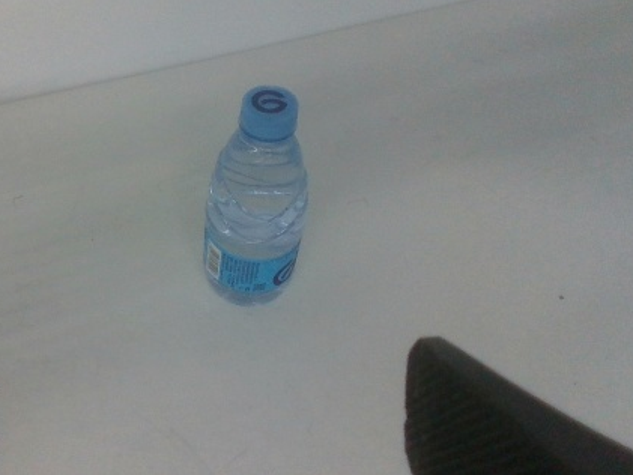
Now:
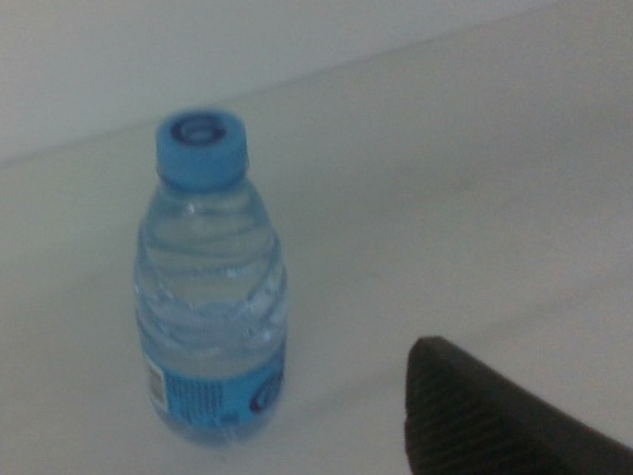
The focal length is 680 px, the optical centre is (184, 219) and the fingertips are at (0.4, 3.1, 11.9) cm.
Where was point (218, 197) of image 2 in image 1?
[274, 145]
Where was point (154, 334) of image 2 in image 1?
[217, 225]
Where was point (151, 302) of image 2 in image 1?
[219, 203]
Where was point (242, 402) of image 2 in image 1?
[269, 277]
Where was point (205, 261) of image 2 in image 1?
[260, 182]
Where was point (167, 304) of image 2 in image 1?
[230, 206]
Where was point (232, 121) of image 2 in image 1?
[288, 97]
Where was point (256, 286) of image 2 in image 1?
[289, 203]
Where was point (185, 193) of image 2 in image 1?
[254, 139]
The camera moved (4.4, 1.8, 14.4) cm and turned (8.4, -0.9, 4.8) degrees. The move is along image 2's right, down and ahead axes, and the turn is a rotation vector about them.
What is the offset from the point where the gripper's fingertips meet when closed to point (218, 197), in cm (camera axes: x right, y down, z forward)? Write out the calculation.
In image 1: (274, 145)
Lens distortion: small
Without the rotation = (274, 145) rotated by (-8.4, 0.9, -4.8) degrees = (282, 237)
Disparity in x = 282 - 218 = 64 px
Pixels from centre = 282 - 184 = 98 px
Depth = (focal length * move right - pixels from centre * move ahead) / disparity = (680 * 4.4 - 98 * 14.4) / 64 = (2992 - 1411.2) / 64 = 1580.8 / 64 = 24.7 cm
Right of the camera = (x - centre x) * depth / focal length = (218 - 184) * 24.7 / 680 = 1.2 cm
Down from the camera = (y - centre y) * depth / focal length = (197 - 219) * 24.7 / 680 = -0.8 cm
Offset = (right, down, depth) - fingertips = (1.2, -0.8, 24.7) - (0.4, 3.1, 11.9) = (0.8, -3.9, 12.8) cm
Would closing now pinch that exact spot? no
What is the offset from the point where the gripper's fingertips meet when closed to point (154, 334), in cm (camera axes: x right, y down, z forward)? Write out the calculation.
In image 1: (217, 225)
Lens distortion: small
Without the rotation = (217, 225) rotated by (-8.4, 0.9, -4.8) degrees = (233, 322)
Disparity in x = 233 - 154 = 79 px
Pixels from centre = 233 - 184 = 49 px
Depth = (focal length * move right - pixels from centre * move ahead) / disparity = (680 * 4.4 - 49 * 14.4) / 79 = (2992 - 705.6) / 79 = 2286.4 / 79 = 28.9 cm
Right of the camera = (x - centre x) * depth / focal length = (154 - 184) * 28.9 / 680 = -1.3 cm
Down from the camera = (y - centre y) * depth / focal length = (334 - 219) * 28.9 / 680 = 4.9 cm
Offset = (right, down, depth) - fingertips = (-1.3, 4.9, 28.9) - (0.4, 3.1, 11.9) = (-1.7, 1.8, 17.0) cm
Would closing now pinch that exact spot? no
